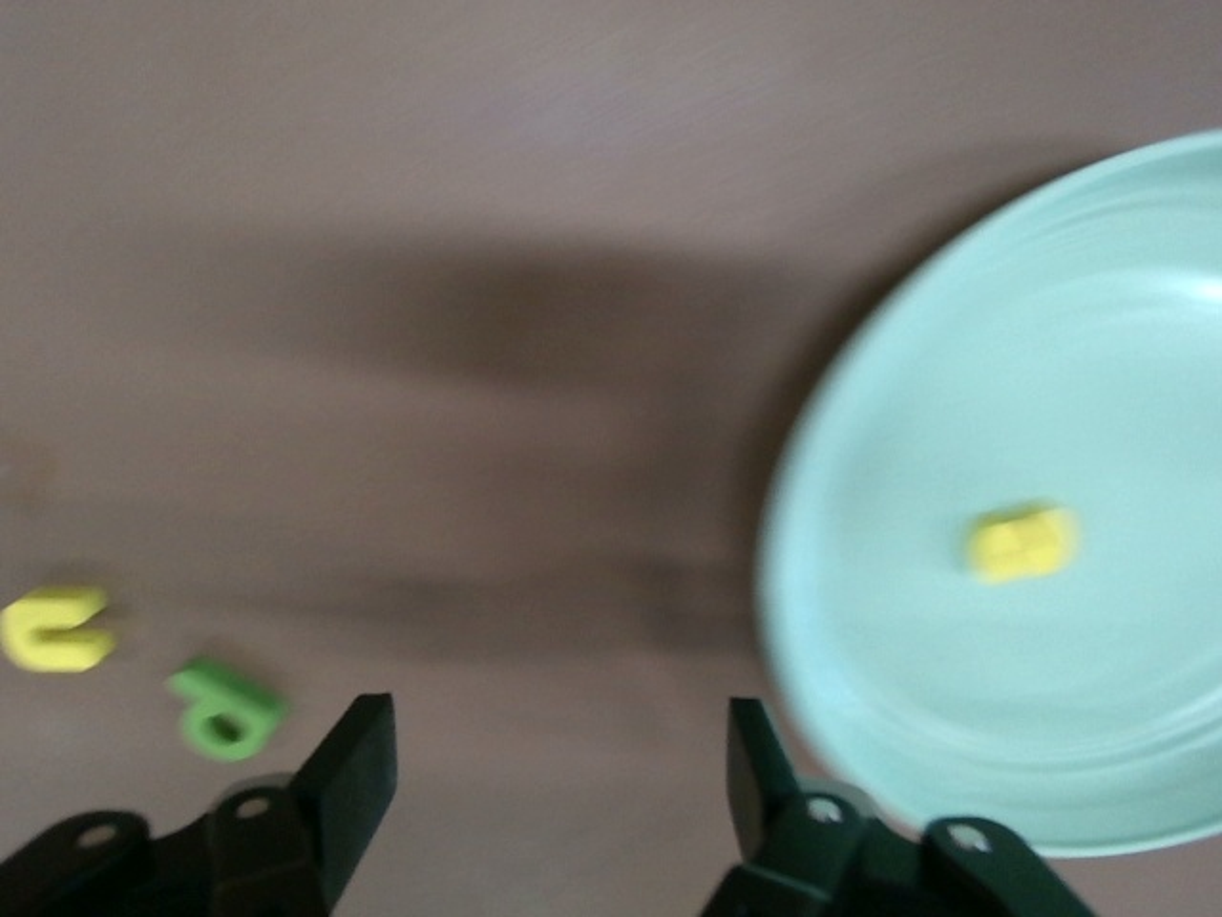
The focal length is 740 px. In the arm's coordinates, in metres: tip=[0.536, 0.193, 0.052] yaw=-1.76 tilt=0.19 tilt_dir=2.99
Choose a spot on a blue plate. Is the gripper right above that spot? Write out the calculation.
Blue plate: at (1041, 367)
Spot straight below the gripper: (575, 609)
Error right in the picture ≈ 0.124 m
Error up in the picture ≈ 0.072 m
Picture right, in the arm's axes = (cos(yaw), sin(yaw)) = (cos(-1.76), sin(-1.76)) = (-0.188, -0.982)
Picture up, in the arm's axes = (-sin(yaw), cos(yaw)) = (0.982, -0.188)
Move = error right · picture right + error up · picture up = 0.124 · (-0.188, -0.982) + 0.072 · (0.982, -0.188) = (0.047, -0.135) m
Target = tip + move = (0.536, 0.193) + (0.047, -0.135) = (0.583, 0.058) m
Length of the move = √(0.047² + (-0.135)²) = 0.143 m
Lined up (within 0.02 m)? 0.143 ≥ 0.02, so no
